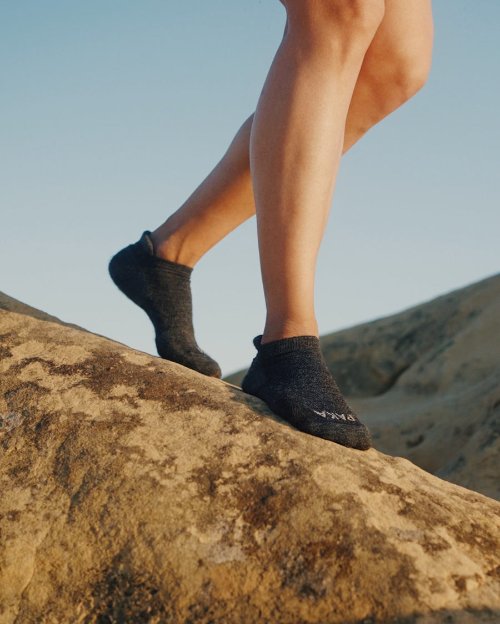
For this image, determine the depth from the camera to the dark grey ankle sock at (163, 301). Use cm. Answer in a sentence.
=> The estimated depth of the dark grey ankle sock at (163, 301) from the camera is 128.2 cm.
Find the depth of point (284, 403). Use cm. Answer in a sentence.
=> Looking through the camera, point (284, 403) is about 104.3 cm away.
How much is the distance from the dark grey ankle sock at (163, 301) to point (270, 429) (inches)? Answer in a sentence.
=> The real-world distance between the dark grey ankle sock at (163, 301) and point (270, 429) is approximately 13.0 in.
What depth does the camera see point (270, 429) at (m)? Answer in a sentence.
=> Looking through the camera, point (270, 429) is about 1.006 m away.
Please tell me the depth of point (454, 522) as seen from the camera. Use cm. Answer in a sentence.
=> The distance from the camera to point (454, 522) is 91.5 cm.
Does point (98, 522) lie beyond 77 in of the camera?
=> no
